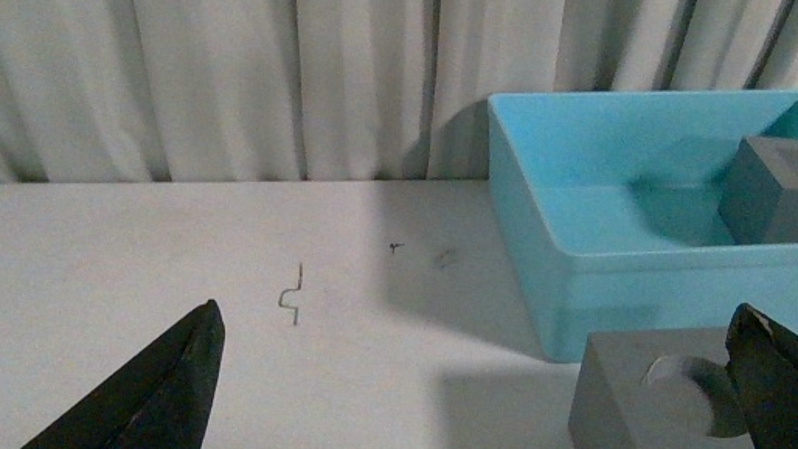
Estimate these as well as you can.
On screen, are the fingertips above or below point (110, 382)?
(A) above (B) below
A
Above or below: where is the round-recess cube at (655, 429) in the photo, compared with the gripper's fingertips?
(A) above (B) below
B
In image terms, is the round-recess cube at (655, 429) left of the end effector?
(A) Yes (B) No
B
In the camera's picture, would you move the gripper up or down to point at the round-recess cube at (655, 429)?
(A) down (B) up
A
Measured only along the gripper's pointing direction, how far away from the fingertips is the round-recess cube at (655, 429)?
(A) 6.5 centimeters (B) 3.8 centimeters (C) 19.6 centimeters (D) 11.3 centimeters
D
